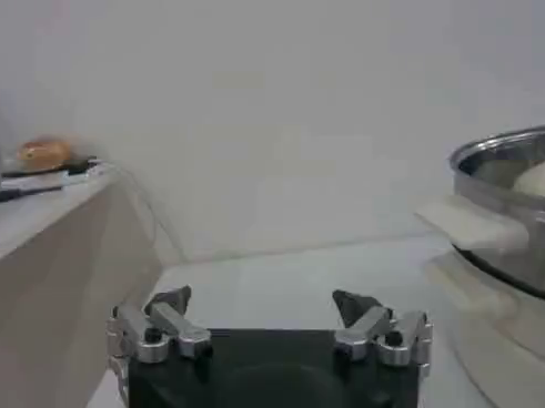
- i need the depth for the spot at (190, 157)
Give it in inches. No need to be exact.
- ~26 inches.
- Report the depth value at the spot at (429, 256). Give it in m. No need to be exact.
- ~0.63 metres.
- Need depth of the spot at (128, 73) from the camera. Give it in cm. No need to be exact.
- ~62 centimetres.
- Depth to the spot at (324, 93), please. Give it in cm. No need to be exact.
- ~63 centimetres.
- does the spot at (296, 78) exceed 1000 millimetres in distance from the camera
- No.
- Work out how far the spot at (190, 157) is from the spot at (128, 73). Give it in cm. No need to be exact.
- ~18 centimetres.
